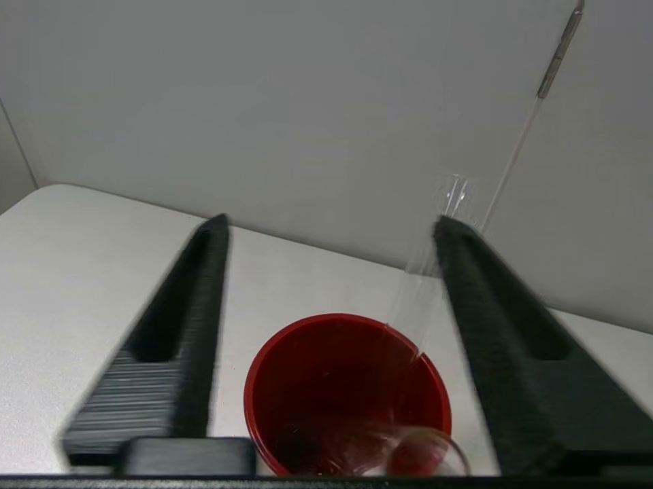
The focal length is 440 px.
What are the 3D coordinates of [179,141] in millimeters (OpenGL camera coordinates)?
(-119, 83, -347)

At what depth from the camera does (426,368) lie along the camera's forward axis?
19.1 cm

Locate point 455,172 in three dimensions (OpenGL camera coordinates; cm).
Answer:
(8.7, 4.9, -30.4)

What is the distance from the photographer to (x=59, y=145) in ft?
1.26

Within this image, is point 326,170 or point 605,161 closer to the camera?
point 605,161

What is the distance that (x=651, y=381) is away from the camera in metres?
0.31

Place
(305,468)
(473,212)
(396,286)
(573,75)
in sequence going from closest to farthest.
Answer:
(305,468) → (573,75) → (473,212) → (396,286)

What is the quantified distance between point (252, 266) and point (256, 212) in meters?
0.05

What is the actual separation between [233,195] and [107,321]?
0.14 meters

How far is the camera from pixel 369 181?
1.072 ft

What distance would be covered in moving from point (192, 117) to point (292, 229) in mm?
122

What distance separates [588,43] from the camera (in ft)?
0.78

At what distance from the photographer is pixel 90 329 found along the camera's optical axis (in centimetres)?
29.9

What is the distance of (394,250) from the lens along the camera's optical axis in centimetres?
36.3

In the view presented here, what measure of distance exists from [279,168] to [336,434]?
195 millimetres

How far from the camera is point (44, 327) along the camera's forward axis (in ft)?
0.97

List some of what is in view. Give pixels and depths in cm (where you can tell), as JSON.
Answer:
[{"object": "empty clear tube", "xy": [419, 299]}, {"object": "red cup", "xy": [341, 387], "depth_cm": 23.2}]

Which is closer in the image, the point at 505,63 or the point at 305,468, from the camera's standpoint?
the point at 305,468
